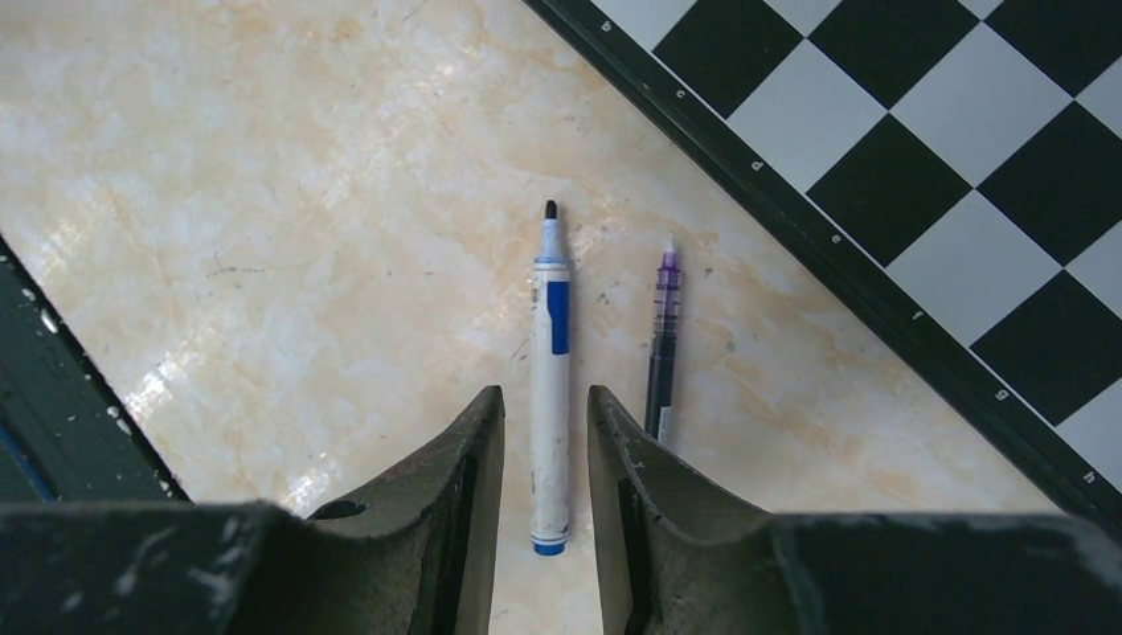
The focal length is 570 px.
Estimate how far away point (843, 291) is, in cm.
18.9
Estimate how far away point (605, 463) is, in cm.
10.4
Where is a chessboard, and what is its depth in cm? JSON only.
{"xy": [926, 173], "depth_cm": 18.0}
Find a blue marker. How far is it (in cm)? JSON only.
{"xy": [552, 384], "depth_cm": 22.1}
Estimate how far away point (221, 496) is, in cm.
27.5
